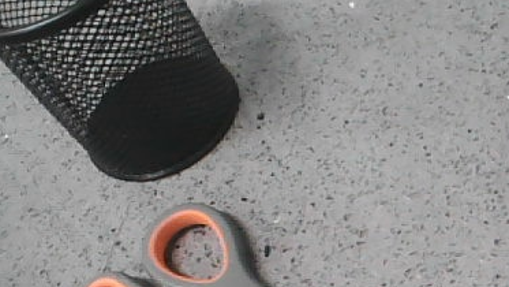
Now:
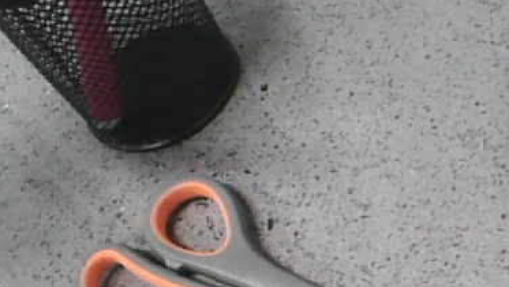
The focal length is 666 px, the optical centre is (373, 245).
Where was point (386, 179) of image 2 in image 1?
[381, 206]
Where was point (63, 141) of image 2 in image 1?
[62, 170]
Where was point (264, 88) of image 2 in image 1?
[260, 117]
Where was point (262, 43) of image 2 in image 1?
[259, 72]
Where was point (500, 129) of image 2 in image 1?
[492, 155]
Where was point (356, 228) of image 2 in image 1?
[352, 255]
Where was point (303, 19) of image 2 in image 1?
[299, 49]
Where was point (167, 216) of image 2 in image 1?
[165, 244]
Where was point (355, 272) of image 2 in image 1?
out of view
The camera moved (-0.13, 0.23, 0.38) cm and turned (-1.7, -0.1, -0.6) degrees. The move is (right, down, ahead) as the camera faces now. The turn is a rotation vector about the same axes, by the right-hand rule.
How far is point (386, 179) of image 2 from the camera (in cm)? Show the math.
In image 1: (381, 206)
Lens distortion: small
With the camera's turn undone = (381, 206) rotated by (1.7, 0.1, 0.6) degrees = (383, 186)
Shift in y = 186 - 179 = 7 px, too small to triangulate
Depth by eye: about 28.2 cm
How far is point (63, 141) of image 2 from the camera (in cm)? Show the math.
In image 1: (62, 170)
Lens distortion: small
With the camera's turn undone = (62, 170) rotated by (1.7, 0.1, 0.6) degrees = (63, 147)
Shift in y = 147 - 141 = 6 px, too small to triangulate
Depth by eye: about 34.0 cm
